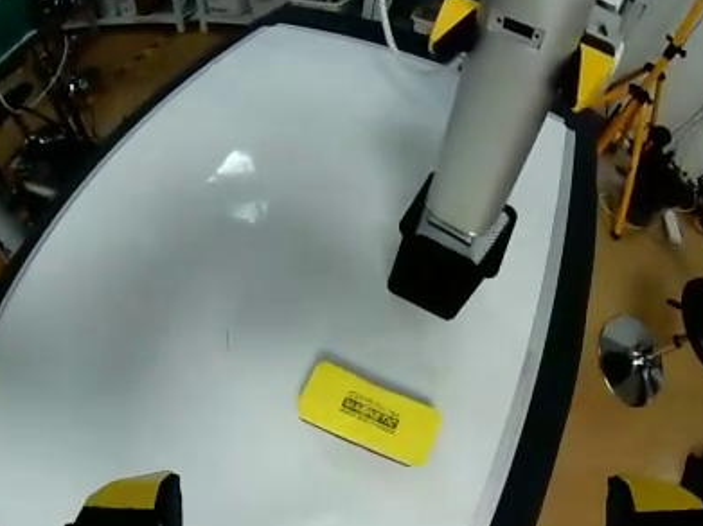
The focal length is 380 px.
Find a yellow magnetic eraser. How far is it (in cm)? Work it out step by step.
Location: (374, 417)
Edge pixels: (306, 387), (434, 443)
Size in pixels = √((434 − 306)² + (443 − 387)²) = 140 px
Physical size ≈ 10.9 cm
Depth = focal length × physical size ÷ size in pixels = 380 × 10.9 ÷ 140 = 29.6 cm
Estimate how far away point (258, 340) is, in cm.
31.9
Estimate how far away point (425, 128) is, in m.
0.45
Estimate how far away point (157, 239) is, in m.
0.34
